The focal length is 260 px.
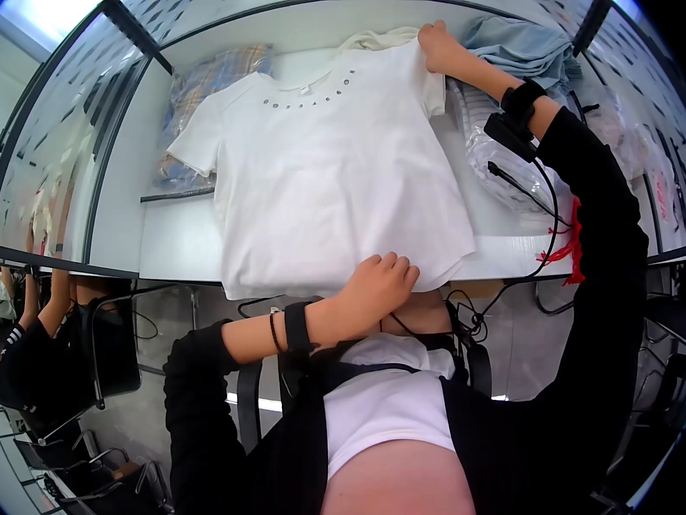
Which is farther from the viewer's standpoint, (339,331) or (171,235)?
(171,235)

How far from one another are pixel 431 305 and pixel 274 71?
58.3 cm

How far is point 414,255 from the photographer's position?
0.366 metres

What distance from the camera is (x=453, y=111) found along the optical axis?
344 mm

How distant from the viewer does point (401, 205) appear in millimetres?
368

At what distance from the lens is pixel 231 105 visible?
1.271 ft

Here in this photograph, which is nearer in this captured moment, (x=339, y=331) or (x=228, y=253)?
(x=339, y=331)

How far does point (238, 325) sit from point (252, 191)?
20.8cm

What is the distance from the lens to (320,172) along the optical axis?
0.392 m

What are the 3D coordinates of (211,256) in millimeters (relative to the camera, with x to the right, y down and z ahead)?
(-225, -2, 414)

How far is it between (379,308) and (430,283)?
0.397 ft

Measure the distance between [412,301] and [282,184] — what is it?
13.51 inches

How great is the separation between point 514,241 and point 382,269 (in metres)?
0.235

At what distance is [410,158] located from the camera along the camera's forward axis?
36.4 centimetres

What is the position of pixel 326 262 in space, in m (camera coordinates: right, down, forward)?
(-0.023, 0.007, 0.373)

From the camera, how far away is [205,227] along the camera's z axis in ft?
1.340

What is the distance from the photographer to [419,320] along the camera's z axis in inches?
20.59

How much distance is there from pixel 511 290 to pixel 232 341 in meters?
1.135

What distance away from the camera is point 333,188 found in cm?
38.5

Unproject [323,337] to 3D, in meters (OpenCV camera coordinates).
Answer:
(-0.020, 0.085, 0.273)
